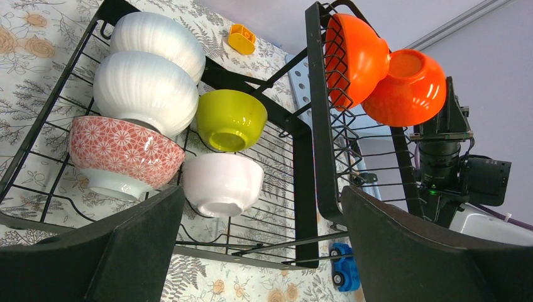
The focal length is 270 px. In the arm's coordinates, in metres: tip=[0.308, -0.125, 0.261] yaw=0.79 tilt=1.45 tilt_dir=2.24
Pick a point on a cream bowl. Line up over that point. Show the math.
Cream bowl: at (222, 176)
Spot straight below the gripper: (115, 250)
Error right in the picture ≈ 0.068 m
Error up in the picture ≈ 0.080 m
Picture right, in the arm's axes = (cos(yaw), sin(yaw)) = (cos(0.79), sin(0.79)) = (0.704, 0.710)
Picture up, in the arm's axes = (-sin(yaw), cos(yaw)) = (-0.710, 0.704)
Move = error right × picture right + error up × picture up = 0.068 × (0.704, 0.710) + 0.080 × (-0.710, 0.704) = (-0.009, 0.105) m
Goal = tip + move = (0.308, -0.125) + (-0.009, 0.105) = (0.299, -0.020) m
Length of the move = √((-0.009)² + 0.105²) = 0.105 m
Lined up to begin with (within 0.02 m)? 0.105 ≥ 0.02, so no
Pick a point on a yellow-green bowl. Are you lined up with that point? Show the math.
Yellow-green bowl: at (232, 116)
Spot straight below the gripper: (115, 250)
Error right in the picture ≈ 0.074 m
Error up in the picture ≈ 0.173 m
Picture right, in the arm's axes = (cos(yaw), sin(yaw)) = (cos(0.79), sin(0.79)) = (0.704, 0.710)
Picture up, in the arm's axes = (-sin(yaw), cos(yaw)) = (-0.710, 0.704)
Move = error right × picture right + error up × picture up = 0.074 × (0.704, 0.710) + 0.173 × (-0.710, 0.704) = (-0.071, 0.174) m
Goal = tip + move = (0.308, -0.125) + (-0.071, 0.174) = (0.237, 0.049) m
Length of the move = √((-0.071)² + 0.174²) = 0.188 m
Lined up (within 0.02 m)? 0.188 ≥ 0.02, so no
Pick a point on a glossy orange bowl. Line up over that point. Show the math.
Glossy orange bowl: at (406, 100)
Spot straight below the gripper: (115, 250)
Error right in the picture ≈ 0.212 m
Error up in the picture ≈ 0.171 m
Picture right, in the arm's axes = (cos(yaw), sin(yaw)) = (cos(0.79), sin(0.79)) = (0.704, 0.710)
Picture up, in the arm's axes = (-sin(yaw), cos(yaw)) = (-0.710, 0.704)
Move = error right × picture right + error up × picture up = 0.212 × (0.704, 0.710) + 0.171 × (-0.710, 0.704) = (0.028, 0.271) m
Goal = tip + move = (0.308, -0.125) + (0.028, 0.271) = (0.336, 0.146) m
Length of the move = √(0.028² + 0.271²) = 0.272 m
Lined up to begin with (within 0.02 m)? 0.272 ≥ 0.02, so no
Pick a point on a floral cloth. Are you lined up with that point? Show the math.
Floral cloth: at (43, 24)
Spot straight below the gripper: (115, 250)
Error right in the picture ≈ -0.156 m
Error up in the picture ≈ 0.252 m
Picture right, in the arm's axes = (cos(yaw), sin(yaw)) = (cos(0.79), sin(0.79)) = (0.704, 0.710)
Picture up, in the arm's axes = (-sin(yaw), cos(yaw)) = (-0.710, 0.704)
Move = error right × picture right + error up × picture up = -0.156 × (0.704, 0.710) + 0.252 × (-0.710, 0.704) = (-0.289, 0.067) m
Goal = tip + move = (0.308, -0.125) + (-0.289, 0.067) = (0.019, -0.058) m
Length of the move = √((-0.289)² + 0.067²) = 0.297 m
Lined up (within 0.02 m)? 0.297 ≥ 0.02, so no
